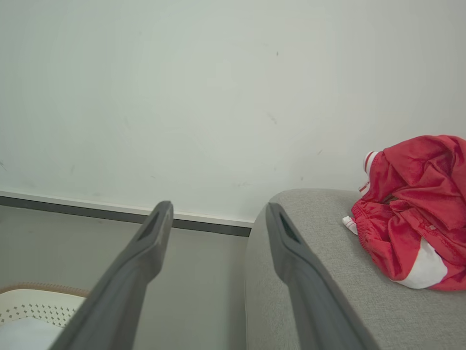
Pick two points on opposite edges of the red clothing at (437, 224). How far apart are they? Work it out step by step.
Real size: about 18.3 cm
Edge pixels: (437, 135), (437, 289)
Apparent size = 289 - 135 = 154 px
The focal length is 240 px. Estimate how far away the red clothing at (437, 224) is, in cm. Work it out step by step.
Distance = focal length * real size / apparent size = 240 * 18.3 / 154 = 28.5 cm
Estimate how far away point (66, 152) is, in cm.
76.4
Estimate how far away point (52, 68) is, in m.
0.644
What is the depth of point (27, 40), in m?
0.614
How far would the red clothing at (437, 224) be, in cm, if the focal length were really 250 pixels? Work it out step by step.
Distance = focal length * real size / apparent size = 250 * 18.3 / 154 = 29.7 cm
